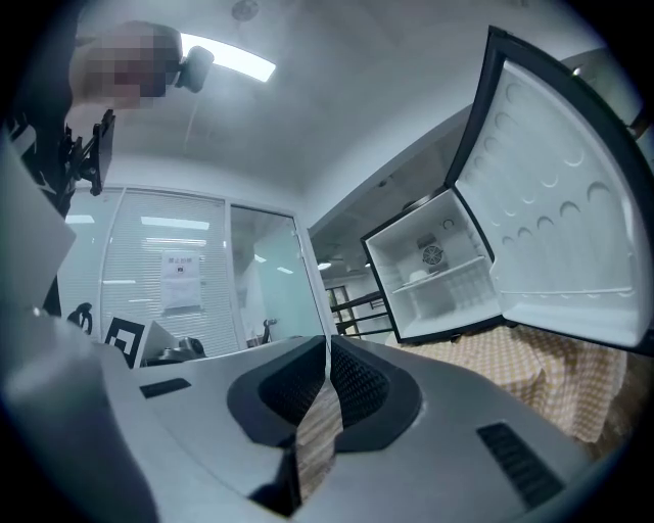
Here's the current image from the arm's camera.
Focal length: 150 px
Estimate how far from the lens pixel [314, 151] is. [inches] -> Roughly 87.4 inches.
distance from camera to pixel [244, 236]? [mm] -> It's roughly 1556 millimeters from the lens.
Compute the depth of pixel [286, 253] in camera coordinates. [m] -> The depth is 1.864 meters.
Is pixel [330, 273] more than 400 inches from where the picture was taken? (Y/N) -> N.
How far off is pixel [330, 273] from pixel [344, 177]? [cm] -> roughly 275.4 centimeters
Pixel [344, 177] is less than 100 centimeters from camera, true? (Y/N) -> N.
